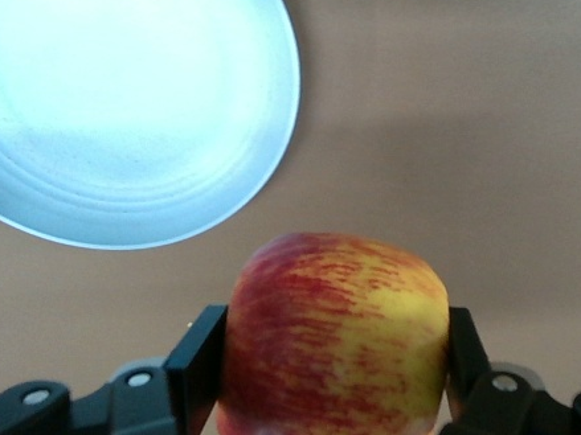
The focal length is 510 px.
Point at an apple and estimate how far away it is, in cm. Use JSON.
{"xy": [339, 317], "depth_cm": 11.9}
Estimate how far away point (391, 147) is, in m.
0.32
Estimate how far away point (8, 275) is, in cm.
31.6
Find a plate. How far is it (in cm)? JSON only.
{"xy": [121, 62], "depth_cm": 27.5}
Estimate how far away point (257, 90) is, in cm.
28.5
